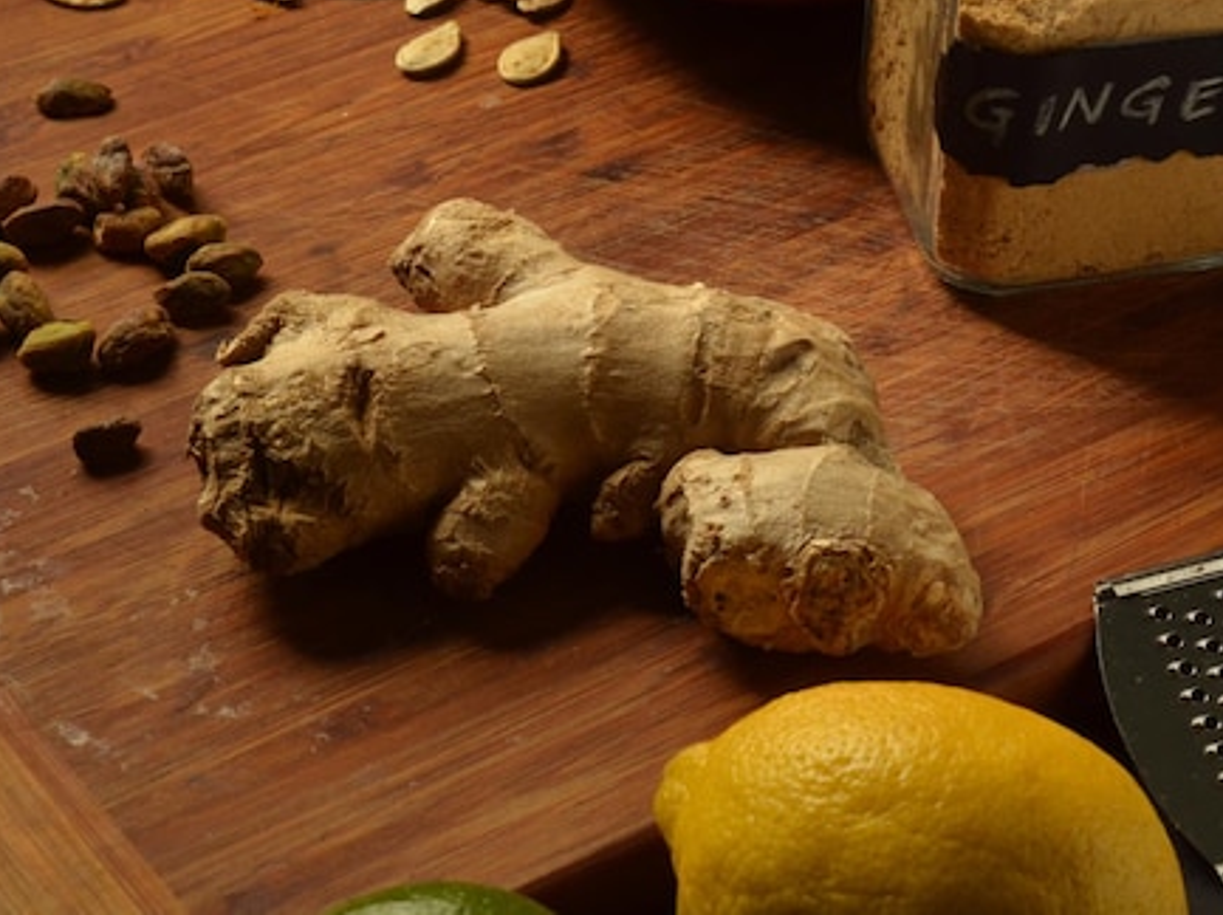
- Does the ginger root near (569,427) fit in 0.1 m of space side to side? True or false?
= true
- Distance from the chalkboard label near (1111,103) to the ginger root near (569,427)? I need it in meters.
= 0.112
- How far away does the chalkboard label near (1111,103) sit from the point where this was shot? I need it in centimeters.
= 69.4
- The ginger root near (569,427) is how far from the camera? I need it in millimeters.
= 664
